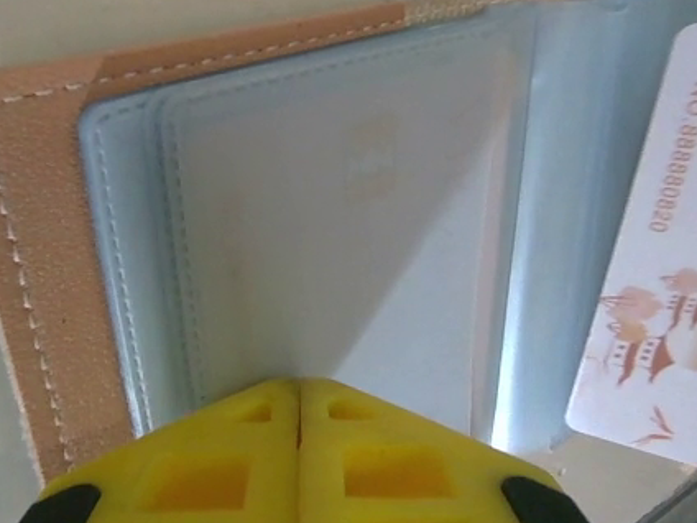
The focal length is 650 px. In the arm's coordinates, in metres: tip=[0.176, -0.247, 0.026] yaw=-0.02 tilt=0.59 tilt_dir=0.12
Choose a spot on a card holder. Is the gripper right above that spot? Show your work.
Card holder: pixel (27, 255)
Going straight down, the gripper lands at: (262, 372)
Offset right in the image ≈ -0.031 m
Offset up in the image ≈ 0.031 m
Image right, in the arm's axes = (cos(yaw), sin(yaw)) = (cos(-0.02), sin(-0.02)) = (1.000, -0.020)
Image up, in the arm's axes = (-sin(yaw), cos(yaw)) = (0.020, 1.000)
Move = offset right × image right + offset up × image up = -0.031 × (1.000, -0.020) + 0.031 × (0.020, 1.000) = (-0.030, 0.032) m
Goal = tip + move = (0.176, -0.247) + (-0.030, 0.032) = (0.146, -0.215) m
Length of the move = √((-0.030)² + 0.032²) = 0.044 m
Lined up (within 0.02 m)? 0.044 ≥ 0.02, so no
